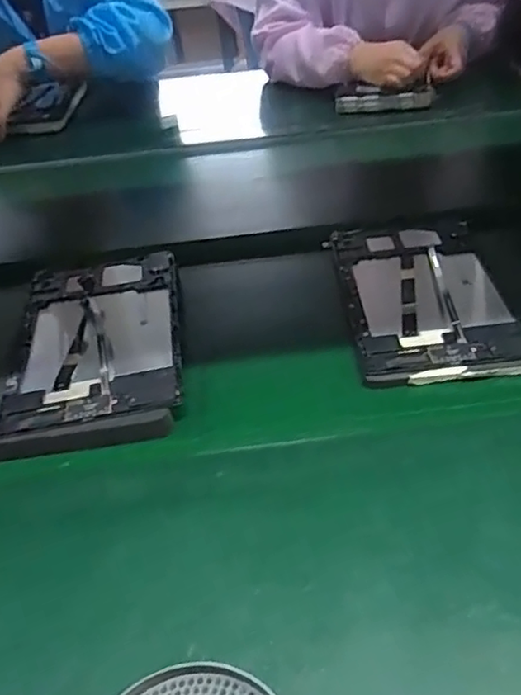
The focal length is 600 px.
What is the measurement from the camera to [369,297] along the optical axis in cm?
58.3

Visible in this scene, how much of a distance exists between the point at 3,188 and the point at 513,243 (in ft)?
2.368

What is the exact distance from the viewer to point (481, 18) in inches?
43.16

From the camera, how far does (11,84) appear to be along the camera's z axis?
98.3 centimetres

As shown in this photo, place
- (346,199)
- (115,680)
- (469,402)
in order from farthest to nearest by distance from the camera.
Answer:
(346,199)
(469,402)
(115,680)

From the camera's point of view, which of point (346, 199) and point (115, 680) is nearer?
point (115, 680)

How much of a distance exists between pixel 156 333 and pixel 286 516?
8.93 inches

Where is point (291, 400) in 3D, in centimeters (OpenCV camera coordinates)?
(2.6, 4.5, 50.2)

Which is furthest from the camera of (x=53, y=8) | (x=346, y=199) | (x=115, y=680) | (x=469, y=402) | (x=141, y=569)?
(x=53, y=8)

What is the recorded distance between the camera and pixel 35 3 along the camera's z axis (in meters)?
1.159

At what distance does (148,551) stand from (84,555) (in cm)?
4.4

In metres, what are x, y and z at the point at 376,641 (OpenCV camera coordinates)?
(0.066, 0.168, 0.335)

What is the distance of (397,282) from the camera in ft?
1.967

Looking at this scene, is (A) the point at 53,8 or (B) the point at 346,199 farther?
(A) the point at 53,8

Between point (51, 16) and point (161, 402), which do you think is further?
point (51, 16)

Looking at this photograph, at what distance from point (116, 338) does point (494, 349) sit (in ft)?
1.107

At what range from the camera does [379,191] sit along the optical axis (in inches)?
35.42

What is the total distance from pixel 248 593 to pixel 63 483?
0.577 feet

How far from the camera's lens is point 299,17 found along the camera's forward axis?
110.9cm

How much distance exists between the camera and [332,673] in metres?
0.324

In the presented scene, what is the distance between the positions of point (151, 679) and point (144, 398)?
0.717ft

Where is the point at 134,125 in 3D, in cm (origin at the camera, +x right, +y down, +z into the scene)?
(-21.4, -37.9, 105.1)

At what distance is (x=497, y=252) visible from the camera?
0.678m
